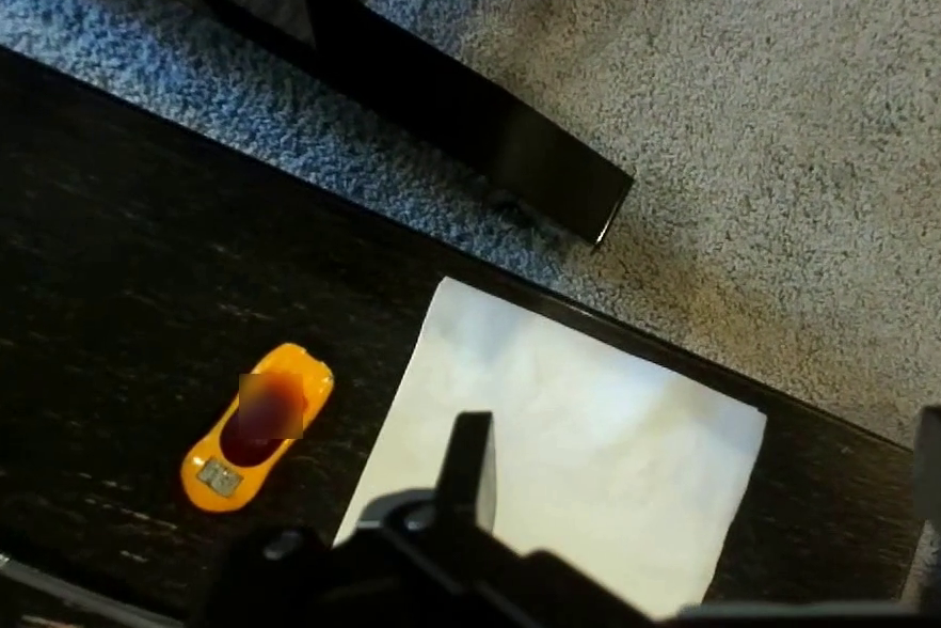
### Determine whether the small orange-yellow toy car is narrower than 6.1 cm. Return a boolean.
True

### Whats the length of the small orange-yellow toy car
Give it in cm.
7.5 cm.

